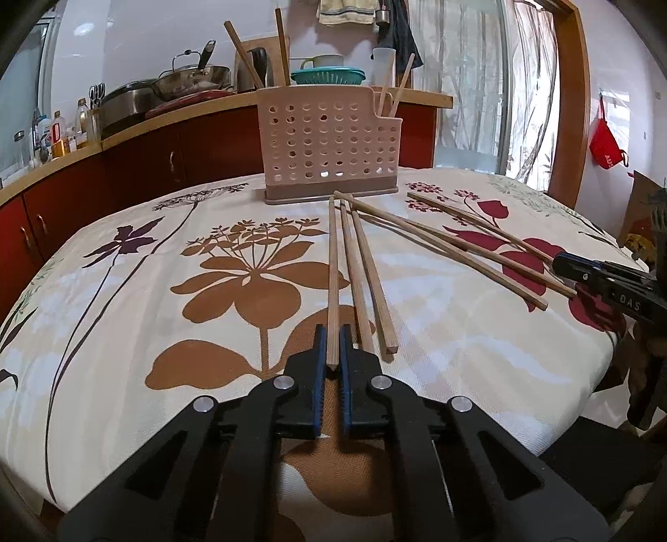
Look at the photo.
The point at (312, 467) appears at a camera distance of 76 mm.
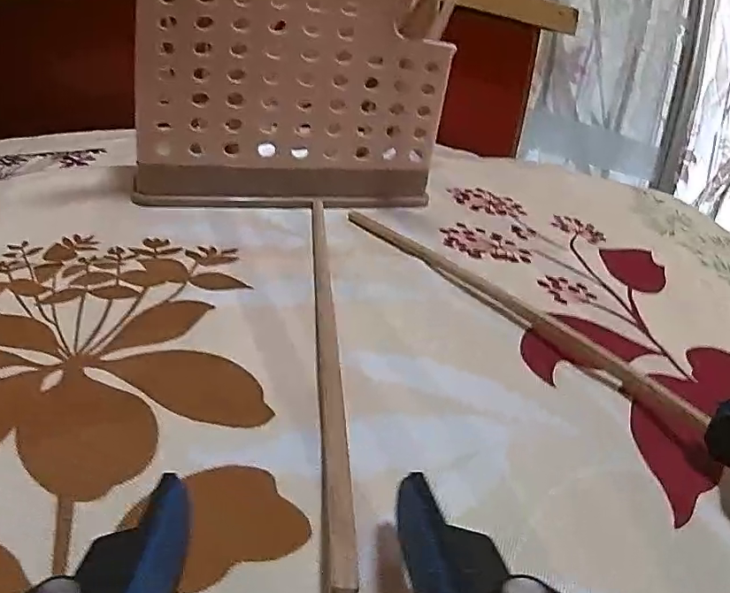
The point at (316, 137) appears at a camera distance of 295 mm.
